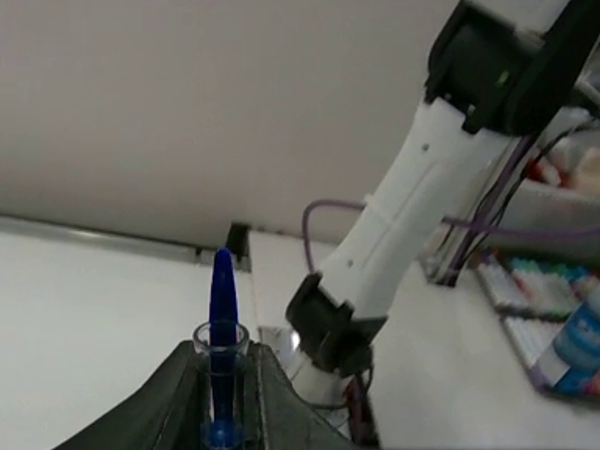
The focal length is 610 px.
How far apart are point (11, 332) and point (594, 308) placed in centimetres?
66.8

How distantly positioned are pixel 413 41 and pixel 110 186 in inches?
17.33

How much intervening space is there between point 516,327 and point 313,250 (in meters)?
0.31

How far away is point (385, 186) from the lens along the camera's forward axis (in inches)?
20.99

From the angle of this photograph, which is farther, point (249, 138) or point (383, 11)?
point (249, 138)

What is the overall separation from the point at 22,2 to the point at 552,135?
69.4 cm

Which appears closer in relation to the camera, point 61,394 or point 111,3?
point 61,394

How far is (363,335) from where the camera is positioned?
576mm

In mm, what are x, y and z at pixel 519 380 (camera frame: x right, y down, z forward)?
(287, 205, 813)

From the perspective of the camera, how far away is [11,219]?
80.1 centimetres

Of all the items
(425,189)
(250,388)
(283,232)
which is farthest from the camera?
(283,232)

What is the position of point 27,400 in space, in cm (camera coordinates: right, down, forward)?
(-26.7, 17.1, 56.5)

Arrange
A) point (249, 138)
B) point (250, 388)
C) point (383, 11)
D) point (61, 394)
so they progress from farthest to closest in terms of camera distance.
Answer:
point (249, 138), point (383, 11), point (61, 394), point (250, 388)

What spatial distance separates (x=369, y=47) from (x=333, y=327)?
1.268ft

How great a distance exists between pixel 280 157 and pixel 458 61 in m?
0.40

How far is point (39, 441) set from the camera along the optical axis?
1.754 feet

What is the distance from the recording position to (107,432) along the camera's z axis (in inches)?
3.37

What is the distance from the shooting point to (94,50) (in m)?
0.74

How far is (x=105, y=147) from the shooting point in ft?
2.65

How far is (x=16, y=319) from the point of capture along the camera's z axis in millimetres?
645

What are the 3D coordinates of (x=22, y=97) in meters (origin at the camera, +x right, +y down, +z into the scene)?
(-0.348, -0.160, 0.754)

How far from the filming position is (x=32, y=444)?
529 mm

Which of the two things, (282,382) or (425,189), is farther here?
(425,189)
